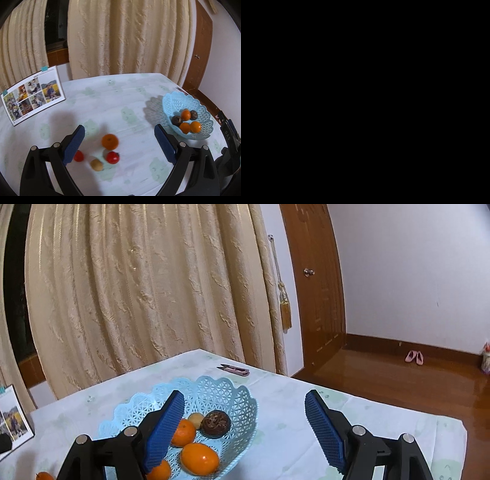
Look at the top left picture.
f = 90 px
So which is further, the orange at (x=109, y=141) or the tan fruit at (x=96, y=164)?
the orange
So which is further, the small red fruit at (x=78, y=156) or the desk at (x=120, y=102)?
the desk
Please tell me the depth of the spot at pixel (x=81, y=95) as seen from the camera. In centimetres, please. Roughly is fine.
35 centimetres
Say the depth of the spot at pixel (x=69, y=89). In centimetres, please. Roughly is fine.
37 centimetres
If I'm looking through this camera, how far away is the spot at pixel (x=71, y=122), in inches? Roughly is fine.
10 inches
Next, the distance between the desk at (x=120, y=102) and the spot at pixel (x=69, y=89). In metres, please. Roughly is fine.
0.24 metres
